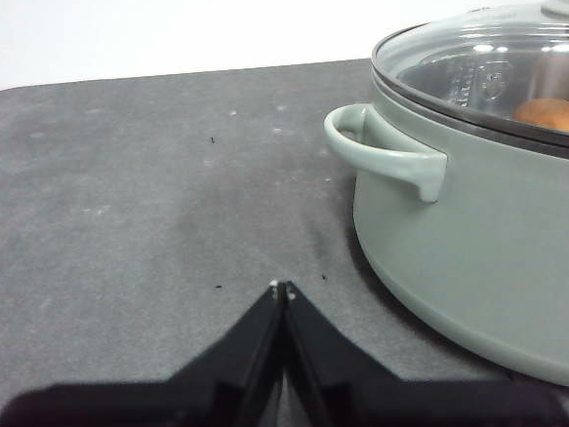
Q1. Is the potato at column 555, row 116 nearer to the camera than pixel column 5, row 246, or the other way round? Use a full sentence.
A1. When pixel column 5, row 246 and the potato at column 555, row 116 are compared by distance to the camera, the closer is the potato at column 555, row 116.

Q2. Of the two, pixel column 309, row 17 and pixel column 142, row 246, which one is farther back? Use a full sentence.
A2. Looking at pixel column 309, row 17 and pixel column 142, row 246, the one further back is pixel column 309, row 17.

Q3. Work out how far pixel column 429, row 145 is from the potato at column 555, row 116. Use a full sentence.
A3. The segment joining pixel column 429, row 145 and the potato at column 555, row 116 has a length of 11.5 centimeters.

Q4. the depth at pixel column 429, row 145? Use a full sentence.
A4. Pixel column 429, row 145 lies at roughly 20.1 centimeters from the camera.

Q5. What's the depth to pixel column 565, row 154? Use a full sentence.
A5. In camera coordinates, pixel column 565, row 154 has a depth of 16.3 centimeters.

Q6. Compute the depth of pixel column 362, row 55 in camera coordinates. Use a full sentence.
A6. The distance between the lens and pixel column 362, row 55 is 77.4 centimeters.

